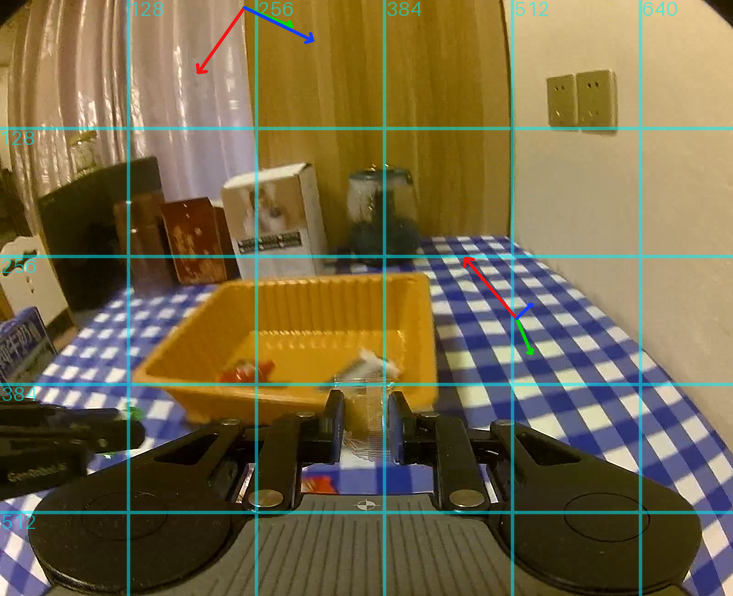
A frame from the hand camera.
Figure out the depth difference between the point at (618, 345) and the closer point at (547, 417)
Approx. 6.4 cm

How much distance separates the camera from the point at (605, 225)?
Approx. 37.4 cm

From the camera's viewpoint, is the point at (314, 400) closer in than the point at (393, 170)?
Yep

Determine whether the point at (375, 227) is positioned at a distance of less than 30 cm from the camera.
Nope

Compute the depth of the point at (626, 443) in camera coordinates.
Approx. 22.1 cm

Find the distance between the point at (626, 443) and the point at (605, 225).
Approx. 29.9 cm

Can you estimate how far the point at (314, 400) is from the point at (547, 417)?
Approx. 20.5 cm

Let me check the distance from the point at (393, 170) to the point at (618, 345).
Approx. 42.0 cm

